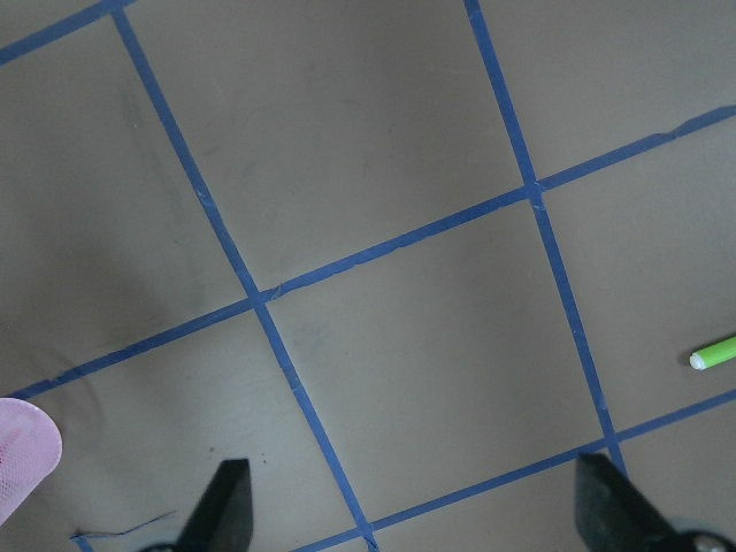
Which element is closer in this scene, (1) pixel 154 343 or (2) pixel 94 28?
(2) pixel 94 28

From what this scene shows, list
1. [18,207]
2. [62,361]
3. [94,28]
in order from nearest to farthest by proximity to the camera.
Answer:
1. [94,28]
2. [18,207]
3. [62,361]

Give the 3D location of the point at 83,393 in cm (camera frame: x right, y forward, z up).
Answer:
(-25.0, 45.4, -10.4)

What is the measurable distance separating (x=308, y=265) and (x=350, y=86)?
142mm

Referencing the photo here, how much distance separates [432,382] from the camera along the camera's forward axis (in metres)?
0.463

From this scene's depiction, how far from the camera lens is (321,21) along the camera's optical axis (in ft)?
1.273

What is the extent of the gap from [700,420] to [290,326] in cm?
38.1

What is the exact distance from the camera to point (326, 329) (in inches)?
17.63

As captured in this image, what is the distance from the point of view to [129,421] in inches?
18.22

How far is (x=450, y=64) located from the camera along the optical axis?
39.8cm

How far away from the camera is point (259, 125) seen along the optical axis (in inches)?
15.94

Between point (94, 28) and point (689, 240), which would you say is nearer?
point (94, 28)

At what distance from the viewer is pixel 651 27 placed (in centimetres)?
39.6

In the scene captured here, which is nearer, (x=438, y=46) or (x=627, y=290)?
(x=438, y=46)

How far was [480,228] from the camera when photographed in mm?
431

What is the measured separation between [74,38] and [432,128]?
27.1 cm

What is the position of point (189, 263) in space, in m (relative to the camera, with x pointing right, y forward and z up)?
(-0.150, 0.429, 0.007)

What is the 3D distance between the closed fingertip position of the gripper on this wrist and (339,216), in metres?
0.287

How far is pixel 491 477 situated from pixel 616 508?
39.6 cm

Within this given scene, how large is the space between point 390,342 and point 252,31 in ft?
0.869

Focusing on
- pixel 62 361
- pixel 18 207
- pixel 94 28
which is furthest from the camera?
pixel 62 361

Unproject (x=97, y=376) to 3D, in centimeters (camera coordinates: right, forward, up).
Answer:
(-23.6, 45.1, -8.9)

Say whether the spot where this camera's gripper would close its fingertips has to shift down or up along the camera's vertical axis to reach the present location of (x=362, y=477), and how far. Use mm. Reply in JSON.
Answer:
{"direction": "down", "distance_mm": 127}

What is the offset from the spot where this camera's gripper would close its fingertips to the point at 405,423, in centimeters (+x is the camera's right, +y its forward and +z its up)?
(1.6, 31.3, -7.5)

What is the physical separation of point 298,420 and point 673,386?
1.098 feet

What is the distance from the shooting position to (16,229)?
1.369 feet

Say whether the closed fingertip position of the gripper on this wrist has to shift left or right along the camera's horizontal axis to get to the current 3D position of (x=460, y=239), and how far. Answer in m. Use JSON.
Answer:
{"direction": "right", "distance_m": 0.059}
